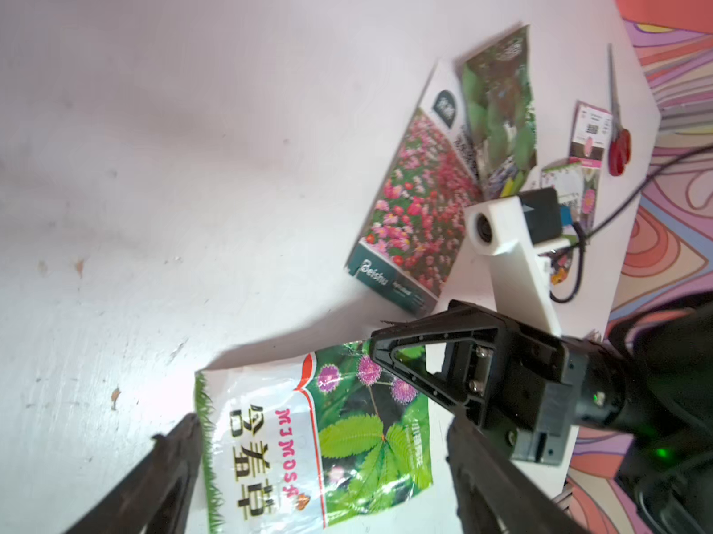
can u tell if the seed packet seen at (409, 241) is left or right of gripper right
